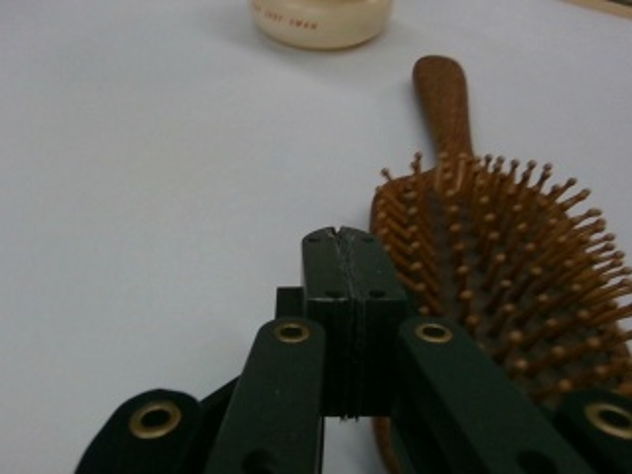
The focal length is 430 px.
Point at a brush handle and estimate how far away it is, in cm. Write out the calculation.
Pixel: (439, 83)
Endpoints: (422, 110), (467, 102)
Apparent span = sqrt((467 - 422)^2 + (110 - 102)^2) = 46 px
Actual span: about 2.4 cm
Distance from the camera = focal length * actual span / apparent span = 430 * 2.4 / 46 = 22.4 cm
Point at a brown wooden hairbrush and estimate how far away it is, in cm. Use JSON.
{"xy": [510, 261], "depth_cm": 12.5}
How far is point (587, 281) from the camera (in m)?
0.11
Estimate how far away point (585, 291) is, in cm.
10.9
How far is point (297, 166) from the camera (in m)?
0.22
